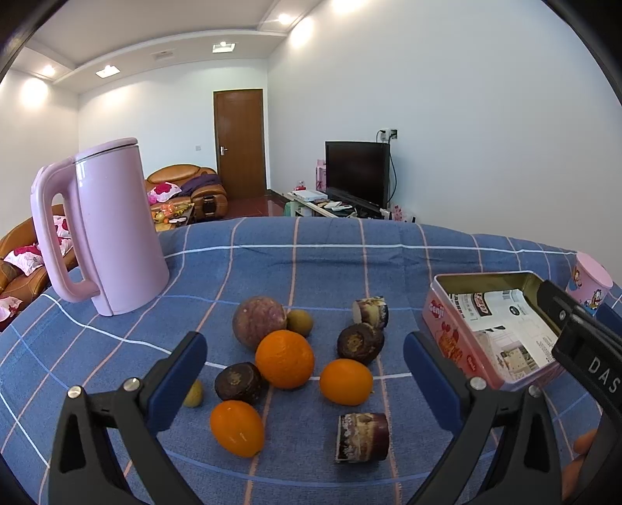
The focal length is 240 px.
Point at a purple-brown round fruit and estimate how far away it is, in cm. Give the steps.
Location: (257, 316)
Edges: (235, 335), (280, 303)
Apparent span = sqrt((280 - 235)**2 + (335 - 303)**2) = 55 px
Actual span ~ 4.8 cm
Depth = focal length * actual span / apparent span = 240 * 4.8 / 55 = 20.9 cm
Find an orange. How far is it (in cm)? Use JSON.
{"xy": [283, 356], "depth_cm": 16.0}
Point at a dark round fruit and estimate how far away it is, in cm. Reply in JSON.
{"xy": [240, 381], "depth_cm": 15.3}
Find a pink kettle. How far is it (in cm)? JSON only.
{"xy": [121, 228], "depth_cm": 22.2}
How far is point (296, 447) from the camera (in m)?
0.126
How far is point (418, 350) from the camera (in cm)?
8.7
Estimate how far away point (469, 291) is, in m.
0.244
